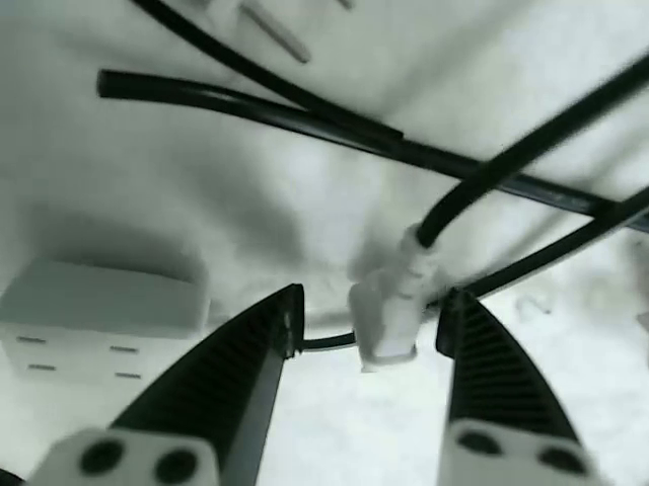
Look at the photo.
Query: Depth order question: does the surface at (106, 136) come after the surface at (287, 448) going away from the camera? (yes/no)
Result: No
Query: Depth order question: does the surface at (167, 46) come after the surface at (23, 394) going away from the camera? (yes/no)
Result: No
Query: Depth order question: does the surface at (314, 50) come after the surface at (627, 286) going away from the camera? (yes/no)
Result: No
